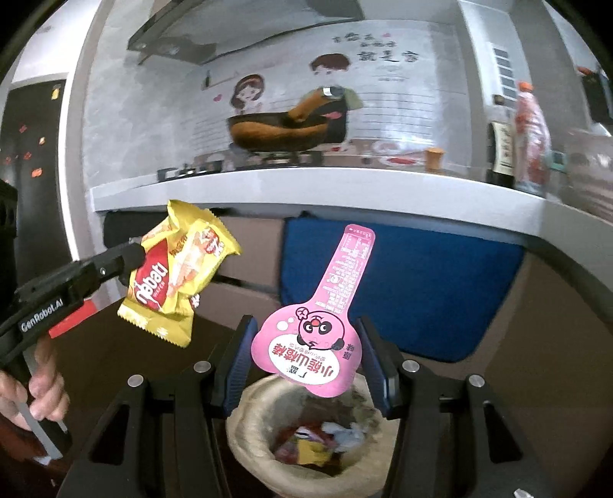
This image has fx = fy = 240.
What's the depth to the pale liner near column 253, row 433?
26.4 cm
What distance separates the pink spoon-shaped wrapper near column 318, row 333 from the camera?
11.1 cm
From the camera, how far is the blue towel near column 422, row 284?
31.1 cm
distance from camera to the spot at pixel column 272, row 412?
32.3 cm
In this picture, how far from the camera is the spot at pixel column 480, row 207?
22.9 cm
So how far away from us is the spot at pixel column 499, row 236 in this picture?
25.1 cm
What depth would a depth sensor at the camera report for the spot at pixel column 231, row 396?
7.2 cm
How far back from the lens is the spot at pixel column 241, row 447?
23.8 cm
